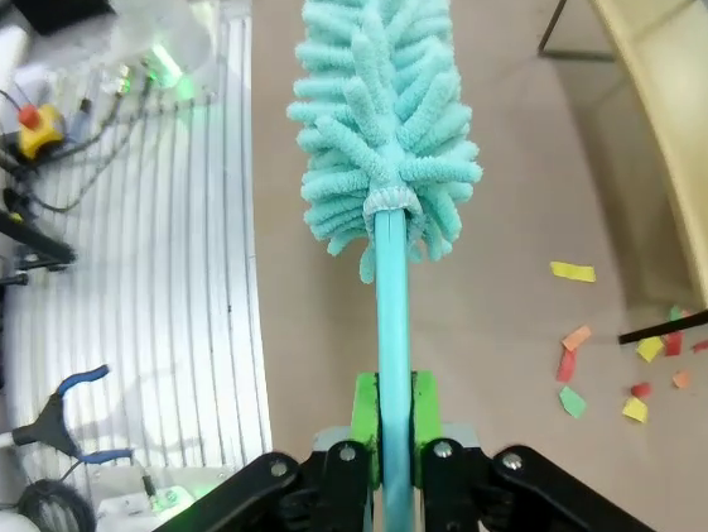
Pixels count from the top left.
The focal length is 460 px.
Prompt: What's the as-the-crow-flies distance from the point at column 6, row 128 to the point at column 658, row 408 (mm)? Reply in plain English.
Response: Around 1116mm, point to point.

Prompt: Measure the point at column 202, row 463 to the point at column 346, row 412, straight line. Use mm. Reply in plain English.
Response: About 264mm.

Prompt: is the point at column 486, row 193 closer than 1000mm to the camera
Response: Yes

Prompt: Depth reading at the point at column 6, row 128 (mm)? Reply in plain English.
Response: The camera is 650mm from the point at column 6, row 128.

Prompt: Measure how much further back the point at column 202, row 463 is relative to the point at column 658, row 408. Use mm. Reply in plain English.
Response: About 136mm further away.

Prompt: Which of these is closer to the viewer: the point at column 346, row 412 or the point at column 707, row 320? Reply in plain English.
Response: The point at column 707, row 320 is nearer.

